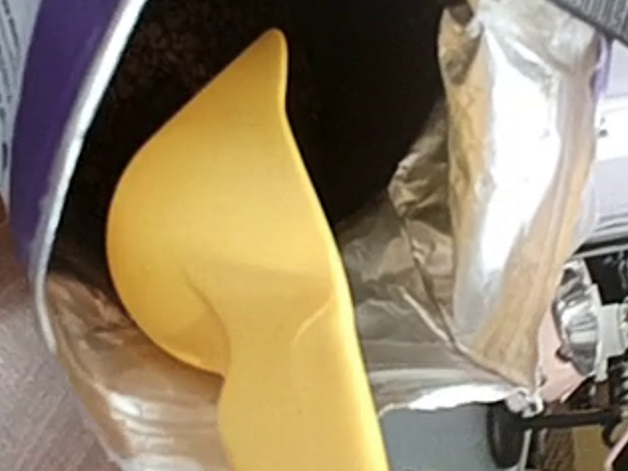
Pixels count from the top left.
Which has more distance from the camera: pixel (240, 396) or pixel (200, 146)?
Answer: Pixel (200, 146)
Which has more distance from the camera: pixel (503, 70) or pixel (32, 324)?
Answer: Pixel (32, 324)
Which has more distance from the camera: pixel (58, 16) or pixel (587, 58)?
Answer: Pixel (587, 58)
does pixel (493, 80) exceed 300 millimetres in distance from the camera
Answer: No
